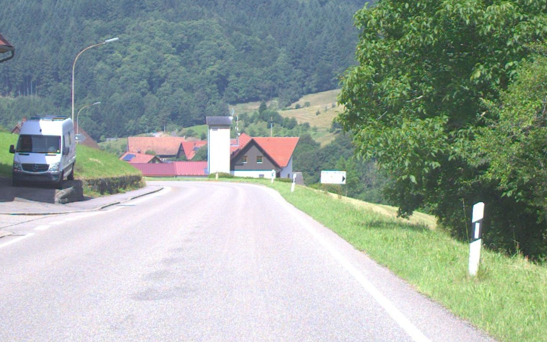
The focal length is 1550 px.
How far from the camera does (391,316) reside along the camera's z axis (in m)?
15.3

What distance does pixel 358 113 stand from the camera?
33348mm

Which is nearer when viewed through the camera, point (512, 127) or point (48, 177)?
point (512, 127)

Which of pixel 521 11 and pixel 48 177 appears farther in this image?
pixel 48 177

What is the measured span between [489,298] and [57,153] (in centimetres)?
4592

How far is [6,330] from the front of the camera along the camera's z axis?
14.0 meters

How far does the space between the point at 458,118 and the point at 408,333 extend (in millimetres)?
19438

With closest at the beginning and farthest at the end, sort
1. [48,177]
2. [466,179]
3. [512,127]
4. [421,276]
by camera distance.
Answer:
1. [421,276]
2. [512,127]
3. [466,179]
4. [48,177]

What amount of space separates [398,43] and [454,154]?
4.97m

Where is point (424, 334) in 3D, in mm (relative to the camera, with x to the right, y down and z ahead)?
(1342, 1442, 13787)

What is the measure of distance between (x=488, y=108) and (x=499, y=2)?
2.34 meters

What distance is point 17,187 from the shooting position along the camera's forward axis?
58.6m

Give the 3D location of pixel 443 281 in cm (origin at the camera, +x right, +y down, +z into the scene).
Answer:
(205, 132, 1864)

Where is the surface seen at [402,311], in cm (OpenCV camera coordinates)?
(132, 143, 1579)

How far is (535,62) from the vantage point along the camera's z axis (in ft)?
102

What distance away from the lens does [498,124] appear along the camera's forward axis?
3454 centimetres

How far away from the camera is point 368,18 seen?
110 feet

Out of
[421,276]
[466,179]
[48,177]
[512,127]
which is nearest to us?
[421,276]

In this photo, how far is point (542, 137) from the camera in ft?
95.7

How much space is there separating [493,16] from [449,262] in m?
11.2

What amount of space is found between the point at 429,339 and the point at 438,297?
4260 millimetres

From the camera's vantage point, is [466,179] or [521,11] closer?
[521,11]

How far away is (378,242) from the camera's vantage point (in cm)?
2833
